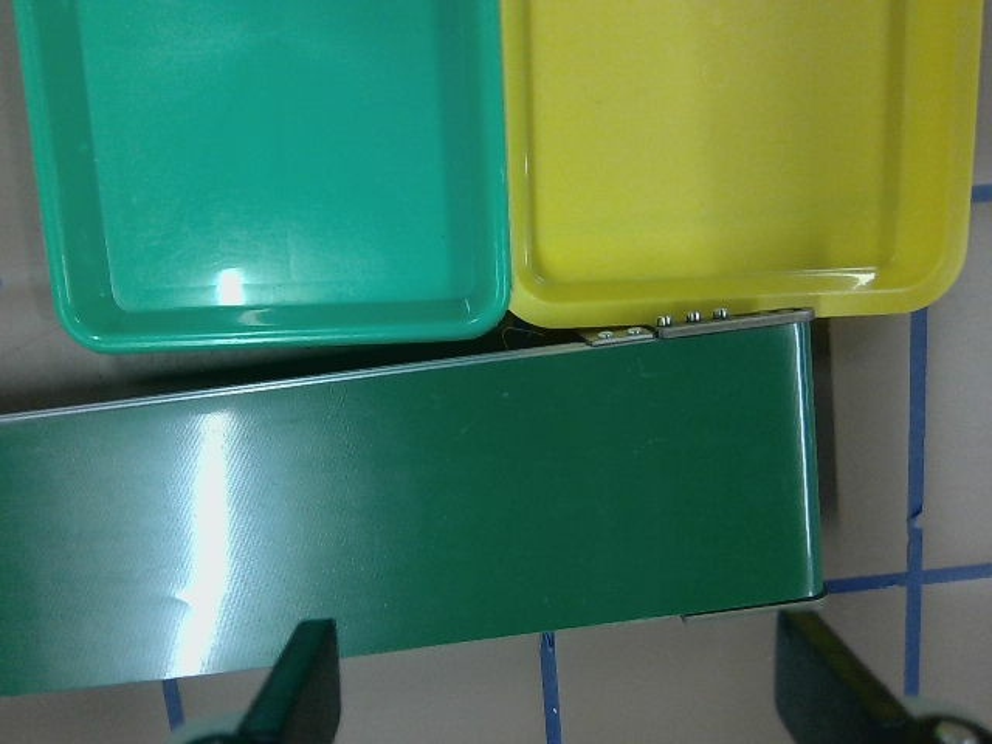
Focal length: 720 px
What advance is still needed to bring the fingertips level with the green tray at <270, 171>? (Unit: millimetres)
Estimated 262mm.
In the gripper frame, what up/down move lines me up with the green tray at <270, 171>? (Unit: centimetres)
Move 14.3cm up.
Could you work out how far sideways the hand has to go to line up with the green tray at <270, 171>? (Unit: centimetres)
Best guess: 14.1cm to the left.
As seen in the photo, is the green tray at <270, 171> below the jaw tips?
No.
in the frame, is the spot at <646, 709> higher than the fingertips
No.
